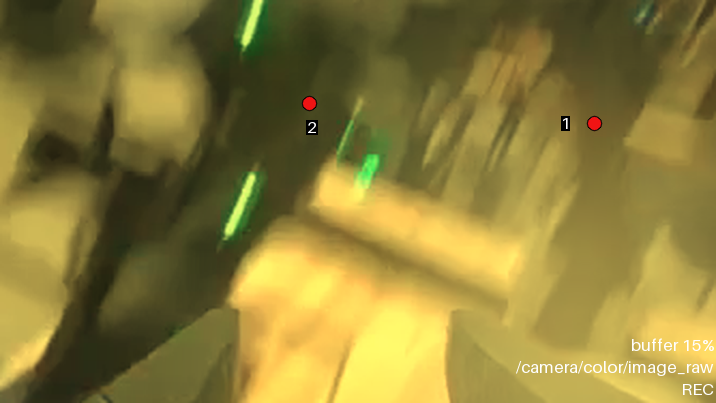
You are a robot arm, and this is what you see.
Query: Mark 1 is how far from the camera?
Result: approximately 53.9cm
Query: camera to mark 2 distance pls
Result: approximately 29.0cm
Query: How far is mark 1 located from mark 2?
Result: approximately 31.7cm
